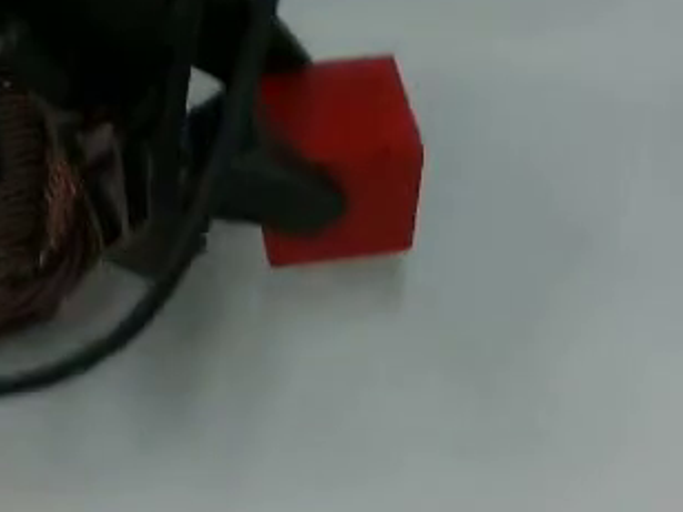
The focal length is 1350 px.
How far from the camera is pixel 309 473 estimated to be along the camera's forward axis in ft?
1.487

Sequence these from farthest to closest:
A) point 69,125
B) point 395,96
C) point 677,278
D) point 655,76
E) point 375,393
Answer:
point 655,76, point 677,278, point 375,393, point 395,96, point 69,125

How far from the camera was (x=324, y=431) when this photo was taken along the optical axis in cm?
46.5

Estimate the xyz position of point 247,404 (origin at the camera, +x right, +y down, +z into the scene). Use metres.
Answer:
(-0.033, 0.053, 0.473)

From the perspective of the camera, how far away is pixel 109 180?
38.1cm

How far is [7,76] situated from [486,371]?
0.207 metres

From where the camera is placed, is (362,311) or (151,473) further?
(362,311)

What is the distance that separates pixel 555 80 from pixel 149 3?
10.78 inches

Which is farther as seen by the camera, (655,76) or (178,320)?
(655,76)

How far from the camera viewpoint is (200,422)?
1.536ft

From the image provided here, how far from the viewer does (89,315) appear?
50.1 centimetres

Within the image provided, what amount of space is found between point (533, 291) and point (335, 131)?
12.1cm

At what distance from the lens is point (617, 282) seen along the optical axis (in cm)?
51.3

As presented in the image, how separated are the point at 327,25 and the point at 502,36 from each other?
79mm

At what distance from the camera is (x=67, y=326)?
1.633ft

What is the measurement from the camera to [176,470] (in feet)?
1.488

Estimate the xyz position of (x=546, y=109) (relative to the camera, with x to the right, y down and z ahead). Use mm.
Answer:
(86, -61, 581)
